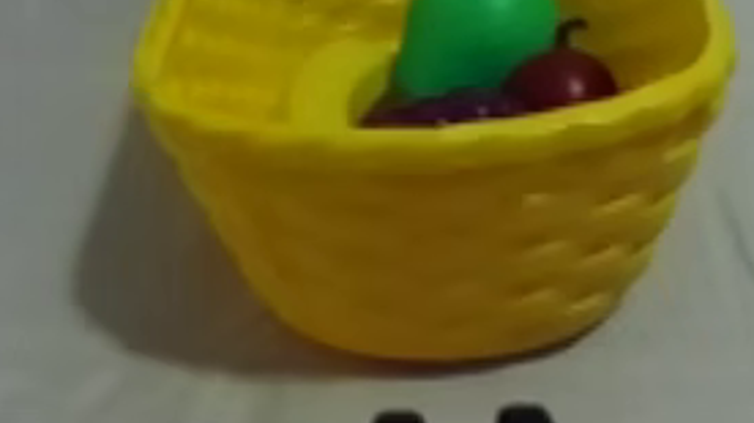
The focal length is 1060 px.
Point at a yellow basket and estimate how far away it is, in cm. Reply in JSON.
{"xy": [438, 244], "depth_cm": 30.8}
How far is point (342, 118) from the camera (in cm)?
46.5
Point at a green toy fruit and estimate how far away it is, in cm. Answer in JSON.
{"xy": [482, 23], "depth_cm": 43.8}
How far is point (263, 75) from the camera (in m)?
0.455
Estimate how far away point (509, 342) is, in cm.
35.1
